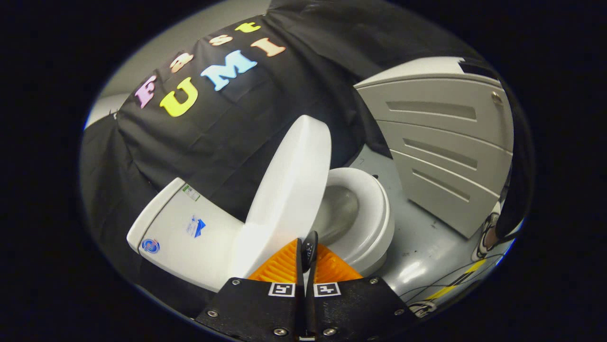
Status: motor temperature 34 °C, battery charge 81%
Question: Would the spot at (x=252, y=101) be farther from the viewpoint than the spot at (x=374, y=98)? Answer yes or no.
Answer: yes

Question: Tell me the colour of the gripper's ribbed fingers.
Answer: The gripper's ribbed fingers are orange.

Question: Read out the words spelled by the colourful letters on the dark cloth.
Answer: The letters spell "Fast UMI".

Question: How far does the spot at (x=265, y=104) sit from the spot at (x=252, y=101)? Measure in metres. A rough figure will do. Tell me briefly.
Answer: It's about 0.10 m.

Question: what's the real distance the spot at (x=330, y=92) to the tank at (x=185, y=232)
Measure in metres. A rough figure will do. Tell me briefly.
Answer: Around 1.17 m.

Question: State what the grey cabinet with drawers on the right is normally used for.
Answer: Storing things

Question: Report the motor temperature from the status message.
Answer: The motor temperature is 34 °C.

Question: Is the tank at (x=185, y=232) at less than 0.49 m from the camera? Answer yes or no.
Answer: yes

